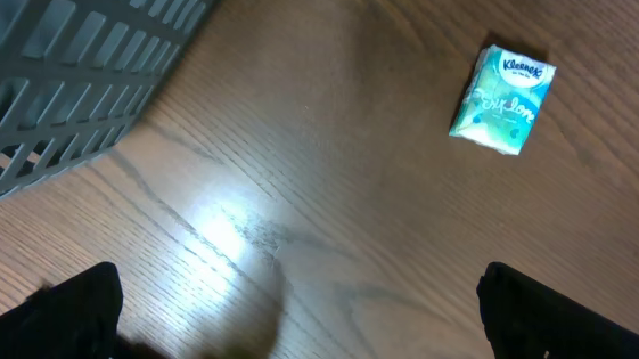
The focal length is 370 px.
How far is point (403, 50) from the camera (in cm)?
31.3
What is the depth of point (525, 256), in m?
0.324
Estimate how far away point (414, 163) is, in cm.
32.2
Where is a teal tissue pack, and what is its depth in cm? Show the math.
Position in the image: (513, 78)
Edge pixels: (485, 145), (521, 54)
Size in pixels = sqrt((521 - 485)**2 + (145 - 54)**2) = 98 px
Real size ~ 7.3 cm
Distance from the camera = focal length * real size / size in pixels = 370 * 7.3 / 98 = 27.6 cm
